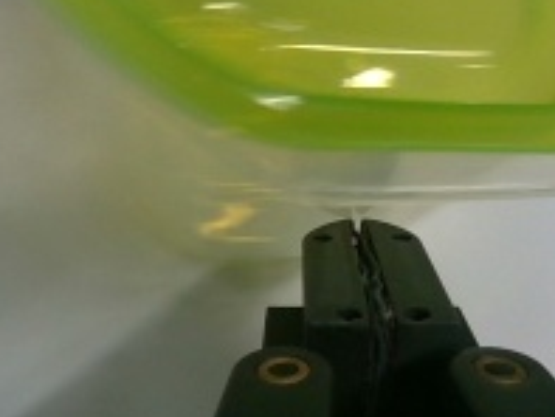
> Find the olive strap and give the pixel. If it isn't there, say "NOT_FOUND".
NOT_FOUND
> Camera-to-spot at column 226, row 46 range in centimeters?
15.0 centimetres
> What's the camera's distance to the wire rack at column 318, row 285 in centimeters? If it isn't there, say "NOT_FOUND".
NOT_FOUND
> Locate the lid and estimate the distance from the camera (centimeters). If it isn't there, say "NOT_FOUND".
column 336, row 29, 16.8 centimetres
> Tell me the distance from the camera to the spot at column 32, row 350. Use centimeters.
11.3 centimetres
